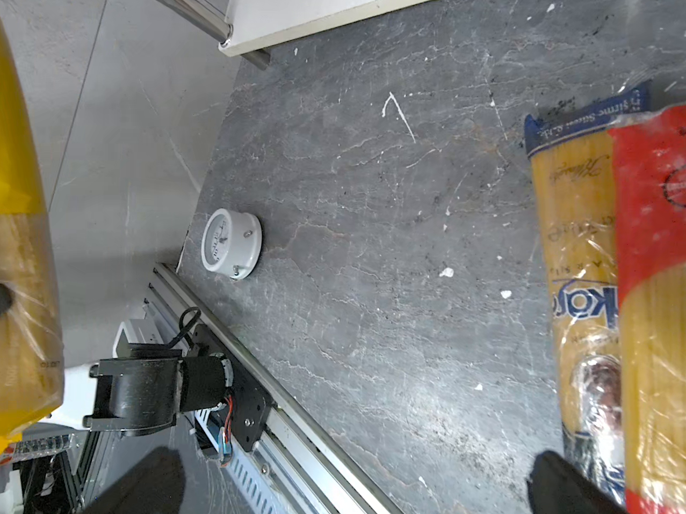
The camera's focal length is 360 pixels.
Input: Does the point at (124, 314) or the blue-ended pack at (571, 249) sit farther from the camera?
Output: the point at (124, 314)
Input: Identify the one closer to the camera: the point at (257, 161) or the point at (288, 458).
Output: the point at (288, 458)
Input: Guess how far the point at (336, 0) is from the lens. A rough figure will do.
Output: ~36 centimeters
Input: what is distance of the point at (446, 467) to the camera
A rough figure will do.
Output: ~29 centimeters
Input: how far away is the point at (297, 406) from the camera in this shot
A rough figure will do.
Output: ~41 centimeters
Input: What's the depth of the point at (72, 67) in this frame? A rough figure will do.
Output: ~54 centimeters
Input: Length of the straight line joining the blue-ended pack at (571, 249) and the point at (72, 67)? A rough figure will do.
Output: ~68 centimeters
